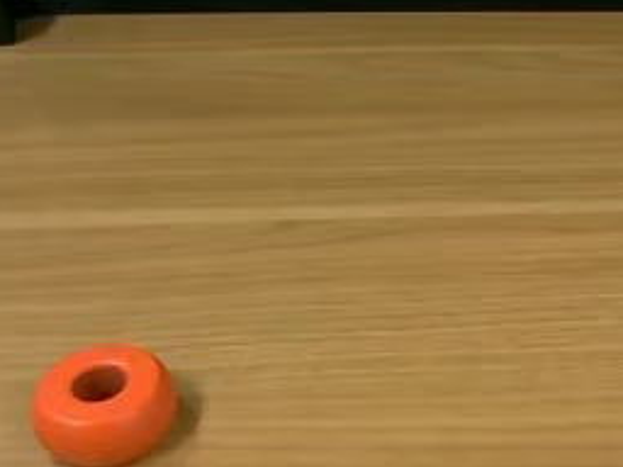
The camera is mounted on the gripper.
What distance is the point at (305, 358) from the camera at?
Around 34.2 cm

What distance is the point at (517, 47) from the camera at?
Around 55.7 cm

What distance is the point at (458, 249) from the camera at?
Around 39.1 cm

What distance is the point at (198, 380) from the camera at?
Around 33.7 cm

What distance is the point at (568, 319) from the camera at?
Around 34.8 cm

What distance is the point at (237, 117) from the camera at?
Around 50.0 cm

